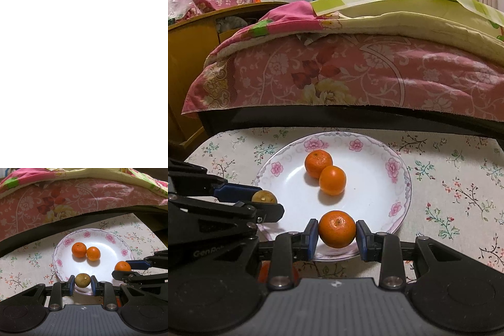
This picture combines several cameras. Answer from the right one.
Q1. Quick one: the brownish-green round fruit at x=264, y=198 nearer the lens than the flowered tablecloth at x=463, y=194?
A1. Yes

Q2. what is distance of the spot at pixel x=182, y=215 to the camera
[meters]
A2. Approximately 0.075m

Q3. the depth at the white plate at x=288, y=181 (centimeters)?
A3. Approximately 24.8cm

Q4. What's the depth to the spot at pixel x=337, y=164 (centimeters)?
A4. Approximately 26.2cm

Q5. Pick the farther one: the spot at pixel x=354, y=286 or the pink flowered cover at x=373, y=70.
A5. The pink flowered cover at x=373, y=70

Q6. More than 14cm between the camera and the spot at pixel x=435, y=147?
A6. Yes

